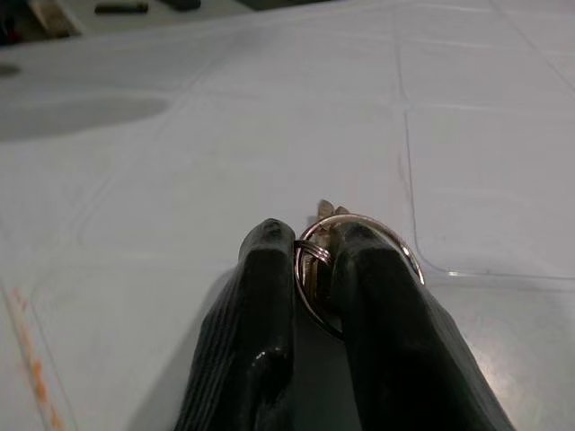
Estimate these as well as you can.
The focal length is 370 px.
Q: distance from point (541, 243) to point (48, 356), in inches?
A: 5.9 inches.
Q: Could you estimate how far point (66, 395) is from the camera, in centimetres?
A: 8.5 centimetres.
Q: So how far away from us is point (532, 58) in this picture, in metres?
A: 0.244 metres.
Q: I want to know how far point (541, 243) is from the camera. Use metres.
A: 0.123 metres.
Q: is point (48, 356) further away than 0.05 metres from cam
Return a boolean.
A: True
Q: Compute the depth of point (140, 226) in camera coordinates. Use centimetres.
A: 12.4 centimetres.
